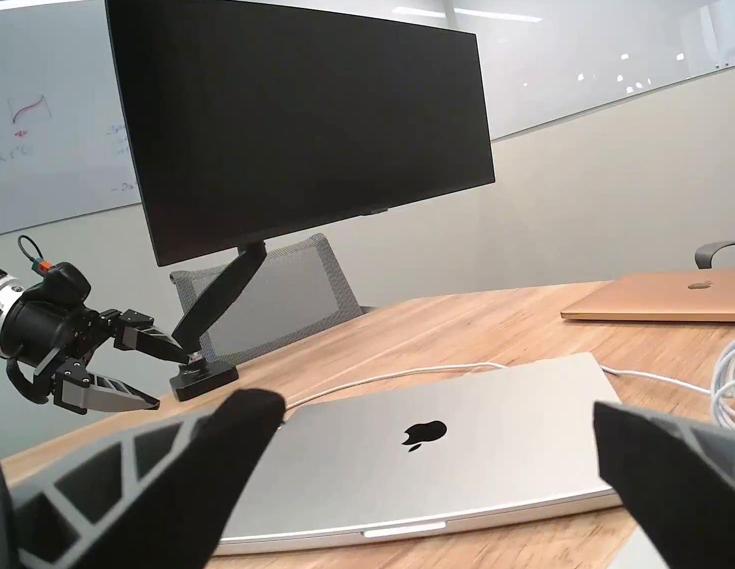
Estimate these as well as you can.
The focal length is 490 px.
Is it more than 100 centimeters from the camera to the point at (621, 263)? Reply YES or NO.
YES
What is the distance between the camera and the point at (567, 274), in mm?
2634 millimeters
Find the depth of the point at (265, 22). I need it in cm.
76.7 centimeters
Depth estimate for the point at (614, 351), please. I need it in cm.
47.6 centimeters
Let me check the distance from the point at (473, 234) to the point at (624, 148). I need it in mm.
994 millimeters
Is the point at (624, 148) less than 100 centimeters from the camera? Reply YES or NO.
NO
